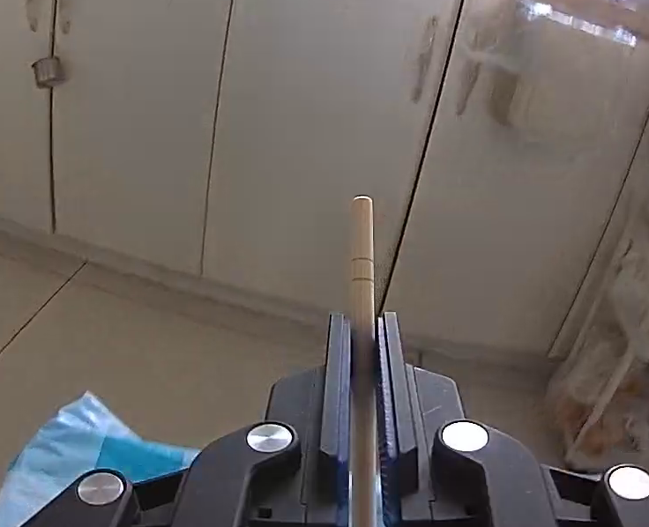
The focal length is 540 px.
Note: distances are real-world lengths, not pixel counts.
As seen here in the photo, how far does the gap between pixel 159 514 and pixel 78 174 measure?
1.09 metres

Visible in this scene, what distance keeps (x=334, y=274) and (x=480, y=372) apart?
36.7 cm

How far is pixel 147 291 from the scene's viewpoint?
113.6 cm

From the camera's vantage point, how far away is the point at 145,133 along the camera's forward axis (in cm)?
94.9

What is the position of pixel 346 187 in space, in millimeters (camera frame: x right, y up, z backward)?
(39, 132, -932)

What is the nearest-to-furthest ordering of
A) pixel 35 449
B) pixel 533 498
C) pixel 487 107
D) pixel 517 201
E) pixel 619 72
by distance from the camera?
pixel 533 498
pixel 35 449
pixel 619 72
pixel 487 107
pixel 517 201

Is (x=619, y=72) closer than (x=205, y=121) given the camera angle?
Yes

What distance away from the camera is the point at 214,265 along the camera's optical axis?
1077mm

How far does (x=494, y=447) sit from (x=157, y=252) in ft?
3.54

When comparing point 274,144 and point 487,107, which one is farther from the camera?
point 274,144

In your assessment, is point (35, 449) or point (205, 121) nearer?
point (35, 449)

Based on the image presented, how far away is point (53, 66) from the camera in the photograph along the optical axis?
885 mm

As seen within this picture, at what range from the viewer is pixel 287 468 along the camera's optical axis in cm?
7.9

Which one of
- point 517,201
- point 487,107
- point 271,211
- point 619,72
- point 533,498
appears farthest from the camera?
point 271,211

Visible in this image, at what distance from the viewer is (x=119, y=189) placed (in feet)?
3.36

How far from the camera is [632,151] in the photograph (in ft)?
2.63

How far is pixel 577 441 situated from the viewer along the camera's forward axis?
841mm

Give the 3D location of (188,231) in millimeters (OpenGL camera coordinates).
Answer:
(-269, 60, -1046)

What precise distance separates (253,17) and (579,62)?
0.51m

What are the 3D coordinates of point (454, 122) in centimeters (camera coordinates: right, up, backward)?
(21.0, 22.5, -83.7)

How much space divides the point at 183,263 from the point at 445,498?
1064 millimetres

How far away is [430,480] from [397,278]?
36.99 inches

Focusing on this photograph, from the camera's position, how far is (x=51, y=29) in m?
0.87
